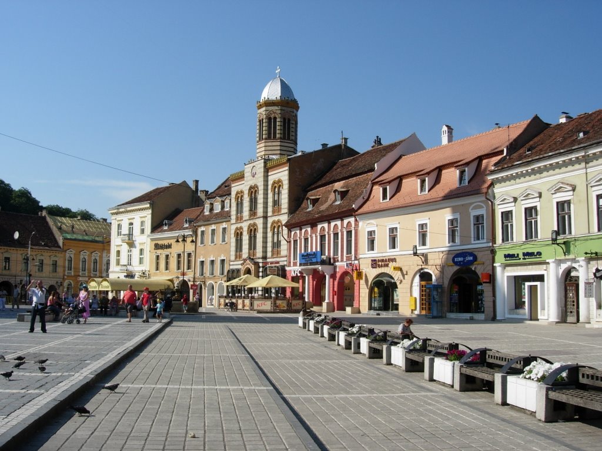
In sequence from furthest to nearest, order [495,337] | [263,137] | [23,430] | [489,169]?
[263,137] > [489,169] > [495,337] > [23,430]

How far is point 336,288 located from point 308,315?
62.6 feet

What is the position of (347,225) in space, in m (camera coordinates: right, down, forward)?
(3.42, 0.02, 48.00)

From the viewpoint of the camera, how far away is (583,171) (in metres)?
29.6

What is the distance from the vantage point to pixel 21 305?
60.9 m

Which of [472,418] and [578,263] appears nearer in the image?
[472,418]

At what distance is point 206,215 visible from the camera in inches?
2724

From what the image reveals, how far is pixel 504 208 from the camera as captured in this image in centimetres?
3450

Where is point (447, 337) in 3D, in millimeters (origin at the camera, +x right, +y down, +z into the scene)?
(5246, 4005, 23484)

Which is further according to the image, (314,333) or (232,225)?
(232,225)

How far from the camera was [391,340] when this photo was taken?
1612 cm

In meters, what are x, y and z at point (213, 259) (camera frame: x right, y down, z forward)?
(-8.86, 3.43, 66.62)

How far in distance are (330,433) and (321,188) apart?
46.9m

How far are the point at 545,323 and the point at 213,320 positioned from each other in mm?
17311

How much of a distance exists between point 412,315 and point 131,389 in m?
31.8

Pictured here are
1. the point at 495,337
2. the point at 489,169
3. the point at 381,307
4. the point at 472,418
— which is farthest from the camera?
the point at 381,307

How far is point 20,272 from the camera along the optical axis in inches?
3019

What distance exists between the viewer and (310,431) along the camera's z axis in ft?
26.7

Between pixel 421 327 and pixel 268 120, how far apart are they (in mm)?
38029

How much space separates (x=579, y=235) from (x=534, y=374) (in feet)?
73.1

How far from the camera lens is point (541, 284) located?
32375 millimetres

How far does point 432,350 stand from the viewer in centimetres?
1346

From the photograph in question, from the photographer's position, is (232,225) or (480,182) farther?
(232,225)
